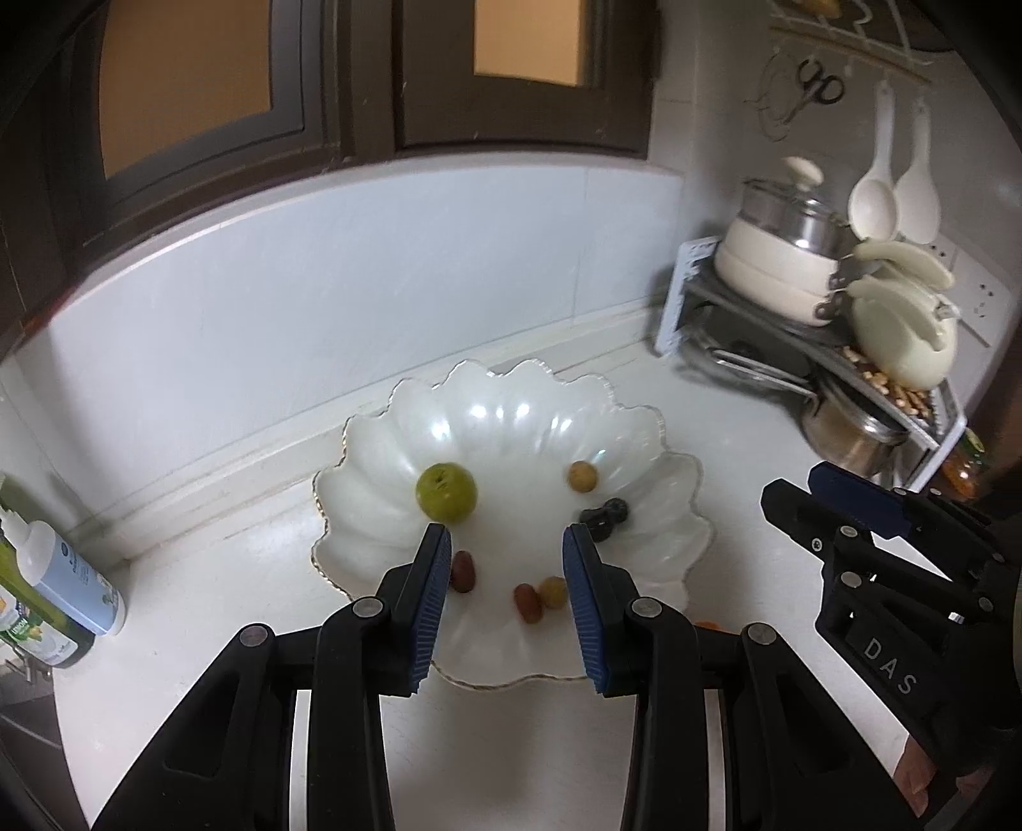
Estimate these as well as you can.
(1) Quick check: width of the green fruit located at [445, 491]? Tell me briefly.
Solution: About 0.05 m, judging by the image.
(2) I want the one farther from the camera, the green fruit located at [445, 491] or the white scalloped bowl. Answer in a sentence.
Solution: It would be the white scalloped bowl.
